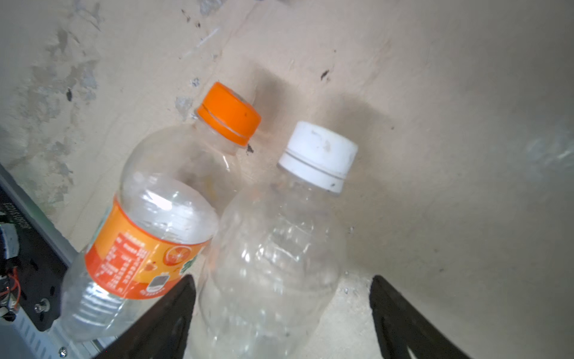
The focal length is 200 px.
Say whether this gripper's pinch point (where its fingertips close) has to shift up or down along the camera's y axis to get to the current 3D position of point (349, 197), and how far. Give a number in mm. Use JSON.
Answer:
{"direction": "up", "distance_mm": 39}

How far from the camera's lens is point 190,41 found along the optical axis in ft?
0.49

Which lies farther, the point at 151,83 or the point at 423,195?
the point at 151,83

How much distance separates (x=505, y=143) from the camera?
0.10 metres

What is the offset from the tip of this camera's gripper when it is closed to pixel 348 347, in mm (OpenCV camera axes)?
(42, 50, 33)

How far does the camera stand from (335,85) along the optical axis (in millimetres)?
121

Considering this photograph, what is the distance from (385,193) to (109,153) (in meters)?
0.23

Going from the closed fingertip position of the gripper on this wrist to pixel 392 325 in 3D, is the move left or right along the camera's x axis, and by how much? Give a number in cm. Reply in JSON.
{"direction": "right", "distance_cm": 4.3}

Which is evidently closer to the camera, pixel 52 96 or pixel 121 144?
pixel 121 144

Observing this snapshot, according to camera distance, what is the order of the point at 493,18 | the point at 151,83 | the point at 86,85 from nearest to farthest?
1. the point at 493,18
2. the point at 151,83
3. the point at 86,85

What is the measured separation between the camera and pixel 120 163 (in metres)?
0.18

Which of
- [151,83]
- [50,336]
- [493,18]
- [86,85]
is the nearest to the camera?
[493,18]

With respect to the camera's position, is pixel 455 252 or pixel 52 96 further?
pixel 52 96

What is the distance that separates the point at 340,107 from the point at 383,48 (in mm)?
36

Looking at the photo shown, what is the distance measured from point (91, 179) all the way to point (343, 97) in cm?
23.1

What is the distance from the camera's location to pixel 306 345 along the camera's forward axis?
13.5 cm

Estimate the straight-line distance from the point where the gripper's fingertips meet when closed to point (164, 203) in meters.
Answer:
0.07

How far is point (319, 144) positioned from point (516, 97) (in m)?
0.10

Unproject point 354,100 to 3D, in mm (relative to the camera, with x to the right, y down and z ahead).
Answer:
(41, -42, 119)

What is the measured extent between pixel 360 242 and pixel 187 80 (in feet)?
0.53

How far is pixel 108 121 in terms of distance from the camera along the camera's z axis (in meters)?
0.18

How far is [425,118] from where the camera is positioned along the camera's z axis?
10.9 centimetres

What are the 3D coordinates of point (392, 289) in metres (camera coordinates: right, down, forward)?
(0.045, 0.044, 0.084)

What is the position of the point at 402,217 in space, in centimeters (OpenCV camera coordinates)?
(6.7, 2.1, 11.5)

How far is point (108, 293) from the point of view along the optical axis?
0.10 meters

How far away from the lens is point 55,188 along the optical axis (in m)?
0.20
